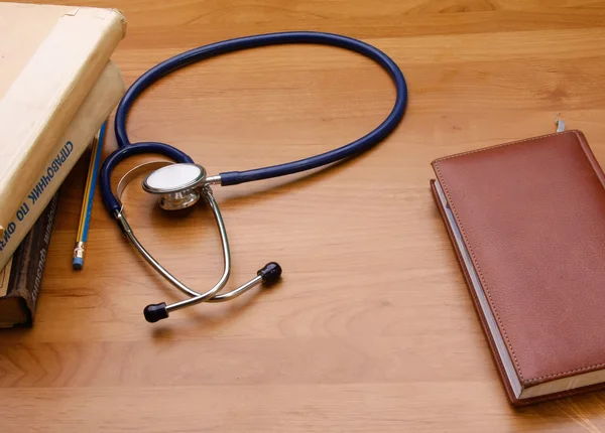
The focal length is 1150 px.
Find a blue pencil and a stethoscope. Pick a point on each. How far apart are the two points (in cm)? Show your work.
Blue pencil: at (88, 198), depth ~ 82.3 cm
Stethoscope: at (197, 179), depth ~ 80.1 cm
Gap in the image plane ~ 8.1 cm
Depth gap = 82.3 - 80.1 = 2.2 cm
Straight-line distance = sqrt(gap in the image plane**2 + depth gap**2) = sqrt(8.1**2 + 2.2**2) = 8.4 cm
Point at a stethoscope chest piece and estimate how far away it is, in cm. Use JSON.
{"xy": [175, 184], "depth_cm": 80.0}
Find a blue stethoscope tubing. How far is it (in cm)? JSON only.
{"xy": [269, 170], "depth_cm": 82.7}
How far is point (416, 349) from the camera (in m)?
0.742
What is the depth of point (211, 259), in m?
0.795
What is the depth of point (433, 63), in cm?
91.6
